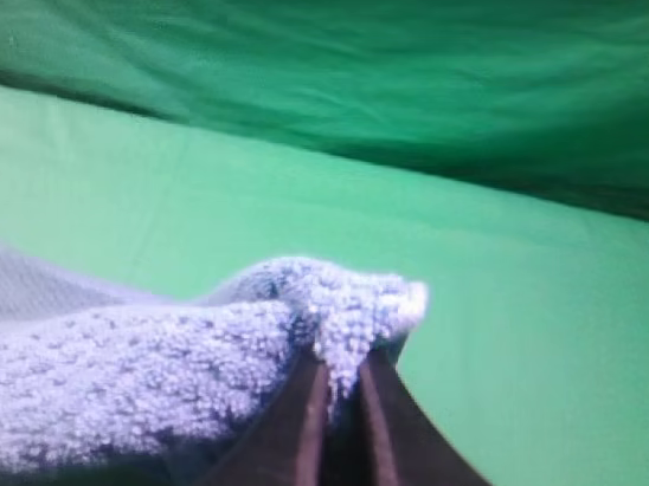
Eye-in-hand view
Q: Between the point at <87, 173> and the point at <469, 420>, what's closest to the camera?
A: the point at <469, 420>
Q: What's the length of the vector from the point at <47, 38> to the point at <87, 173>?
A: approximately 0.128 m
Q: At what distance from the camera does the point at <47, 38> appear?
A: approximately 0.518 m
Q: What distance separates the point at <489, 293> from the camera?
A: approximately 0.455 m
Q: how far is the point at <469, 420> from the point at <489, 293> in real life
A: approximately 0.099 m
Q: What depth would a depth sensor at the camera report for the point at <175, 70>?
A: approximately 0.516 m
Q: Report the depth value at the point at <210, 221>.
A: approximately 0.483 m
